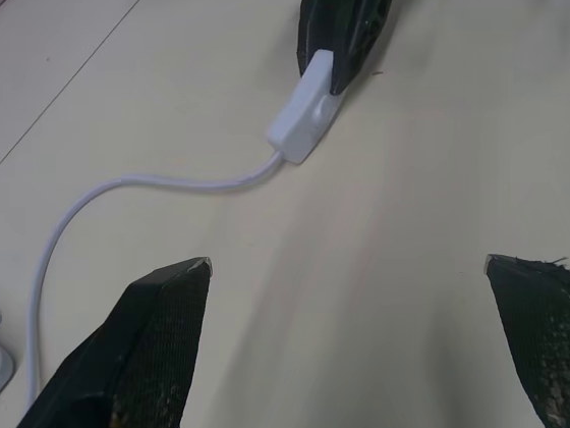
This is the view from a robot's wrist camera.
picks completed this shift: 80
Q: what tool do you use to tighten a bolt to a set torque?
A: a torque wrench
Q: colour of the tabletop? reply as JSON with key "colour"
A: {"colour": "off-white"}
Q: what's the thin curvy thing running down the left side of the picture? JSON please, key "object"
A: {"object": "cable"}
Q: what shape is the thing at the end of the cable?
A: a long rounded box
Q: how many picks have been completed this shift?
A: 80 picks
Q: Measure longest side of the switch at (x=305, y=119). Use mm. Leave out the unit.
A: 48
